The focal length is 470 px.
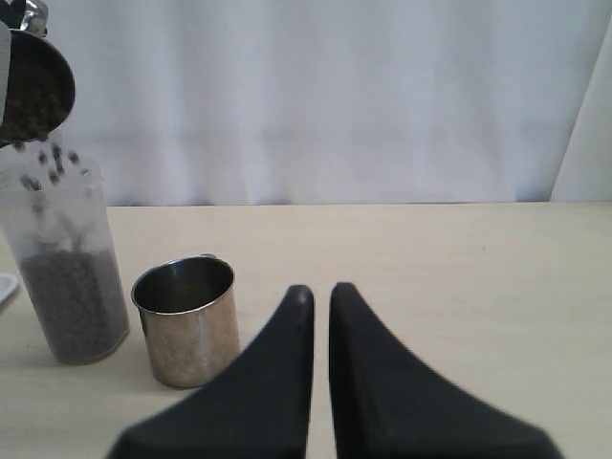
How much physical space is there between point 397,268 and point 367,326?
1.615 ft

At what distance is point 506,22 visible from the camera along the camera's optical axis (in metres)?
0.612

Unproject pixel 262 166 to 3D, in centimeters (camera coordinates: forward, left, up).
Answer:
(72.7, 6.6, 6.9)

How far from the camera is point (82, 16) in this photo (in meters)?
0.634

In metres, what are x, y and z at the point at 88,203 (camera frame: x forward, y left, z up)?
(0.375, 0.171, 0.006)

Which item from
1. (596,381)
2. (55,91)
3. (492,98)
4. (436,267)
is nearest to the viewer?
(55,91)

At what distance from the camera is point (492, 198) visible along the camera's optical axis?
0.736 metres

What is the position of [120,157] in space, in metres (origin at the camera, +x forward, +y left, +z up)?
(0.731, 0.286, 0.083)

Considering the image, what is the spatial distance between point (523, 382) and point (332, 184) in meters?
0.407

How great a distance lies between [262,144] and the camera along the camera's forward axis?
708mm

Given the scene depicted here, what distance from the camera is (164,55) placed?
0.652 meters

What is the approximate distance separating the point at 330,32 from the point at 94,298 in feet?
1.430

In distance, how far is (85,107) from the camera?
69.6cm

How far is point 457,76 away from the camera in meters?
0.647

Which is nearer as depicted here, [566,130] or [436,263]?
[436,263]

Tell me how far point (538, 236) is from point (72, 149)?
2.257 ft

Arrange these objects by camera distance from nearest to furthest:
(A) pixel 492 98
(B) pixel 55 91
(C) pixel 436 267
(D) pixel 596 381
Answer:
(B) pixel 55 91 < (D) pixel 596 381 < (C) pixel 436 267 < (A) pixel 492 98

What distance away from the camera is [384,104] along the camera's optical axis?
67.0cm

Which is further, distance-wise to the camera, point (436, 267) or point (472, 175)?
point (472, 175)

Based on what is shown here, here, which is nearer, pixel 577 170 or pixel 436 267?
pixel 436 267

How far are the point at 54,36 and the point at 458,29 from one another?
0.541 meters

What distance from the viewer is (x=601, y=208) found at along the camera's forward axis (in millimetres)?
708

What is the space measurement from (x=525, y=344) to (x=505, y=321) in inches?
1.36
